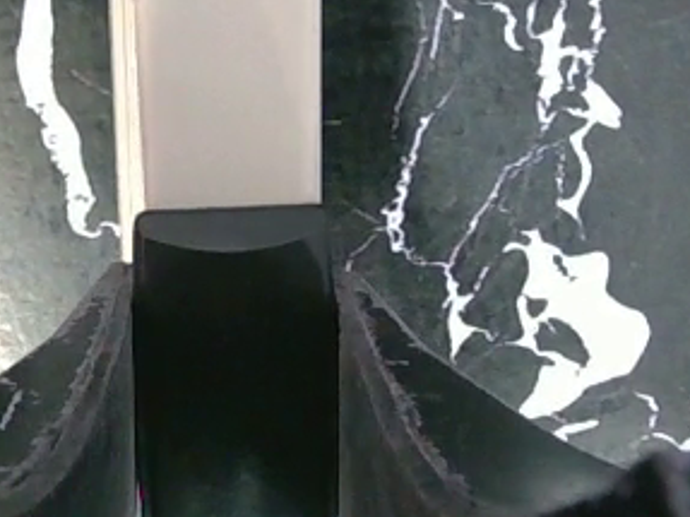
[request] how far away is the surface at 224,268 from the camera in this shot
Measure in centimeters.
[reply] Its depth is about 12.8cm.
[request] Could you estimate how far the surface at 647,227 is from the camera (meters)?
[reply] Looks like 0.186m.
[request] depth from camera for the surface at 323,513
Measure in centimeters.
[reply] I'd say 14.2cm.
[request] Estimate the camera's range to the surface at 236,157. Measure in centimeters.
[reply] The depth is 12.9cm.
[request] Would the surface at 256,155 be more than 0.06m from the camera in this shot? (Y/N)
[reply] Y
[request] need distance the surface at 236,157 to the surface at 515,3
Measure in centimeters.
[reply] I get 6.3cm.
